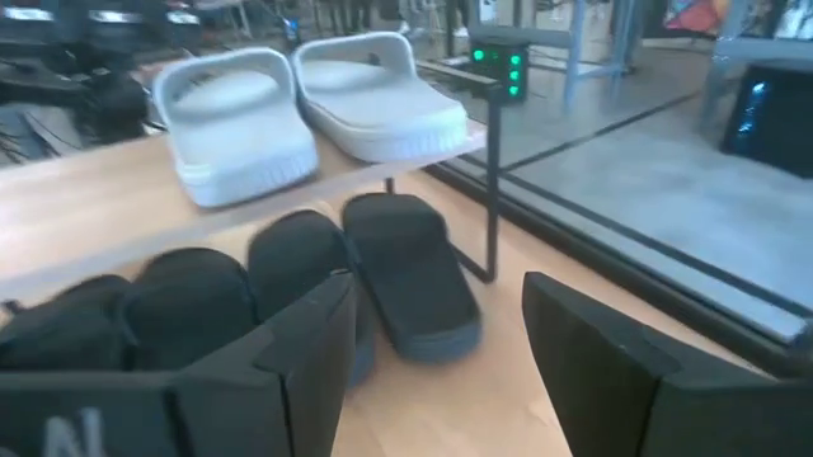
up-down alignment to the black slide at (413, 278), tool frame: down 10 cm
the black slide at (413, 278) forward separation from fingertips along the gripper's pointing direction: 21 cm
